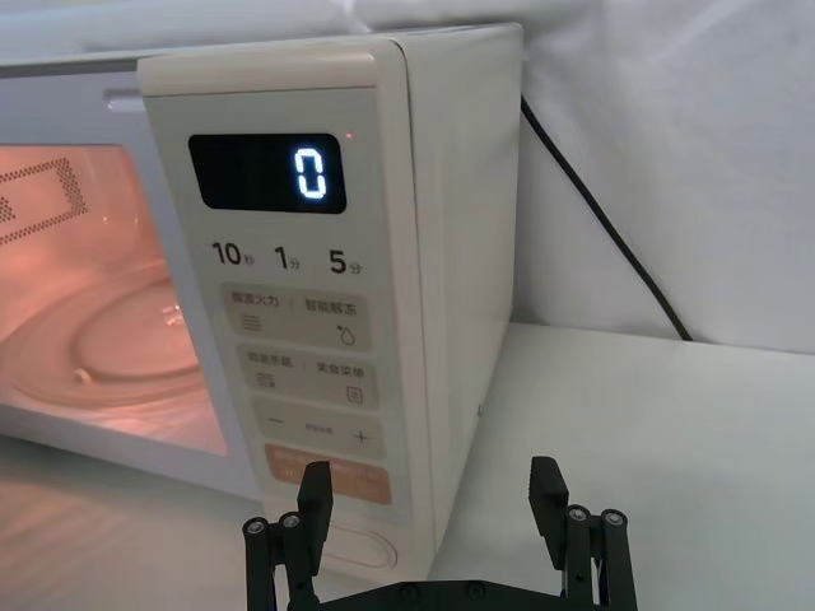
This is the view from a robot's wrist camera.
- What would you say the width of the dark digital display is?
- 0.023 meters
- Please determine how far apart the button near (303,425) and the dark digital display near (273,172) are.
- 0.105 meters
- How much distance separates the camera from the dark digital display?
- 0.153 meters
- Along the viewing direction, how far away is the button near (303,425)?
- 0.207 meters
